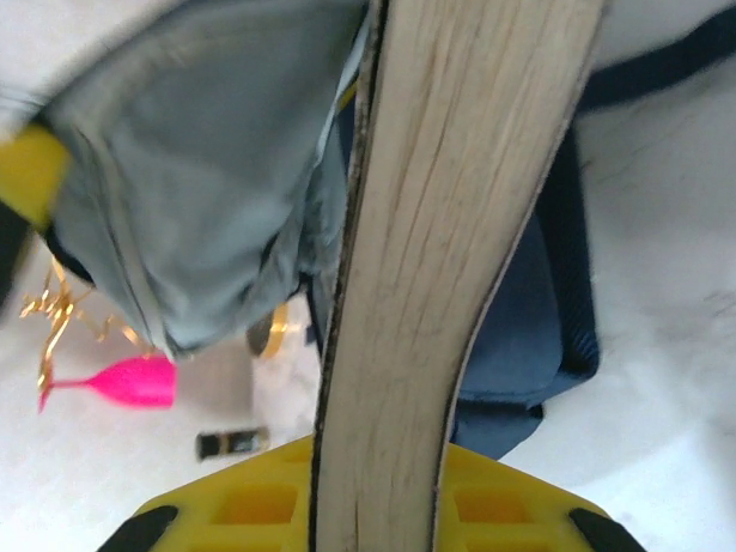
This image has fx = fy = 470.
### Which is at less depth: the surface at [85, 431] or the surface at [135, 528]? Answer in a sentence.
The surface at [135, 528] is nearer.

### Tell me the distance between the camera and the surface at [8, 273]. Tell me briefly.
183 mm, roughly.

### Distance between the surface at [85, 431] and the surface at [588, 144] please
Tell me briefly.
About 815 mm, straight-line.

### Need depth of the surface at [569, 453] from the camera. Answer in a sentence.
The depth is 287 mm.

### please estimate depth for the surface at [610, 86]
Answer in a sentence.
It's 276 mm away.

### Tell me how far it is between the surface at [582, 145] and the surface at [135, 528]. Tell me briefly.
~308 mm

### Estimate how far from the lens the surface at [582, 145] is. Tell me briefly.
Close to 294 mm.

### Depth reading at the surface at [588, 144]? Answer in a sentence.
I'd say 291 mm.

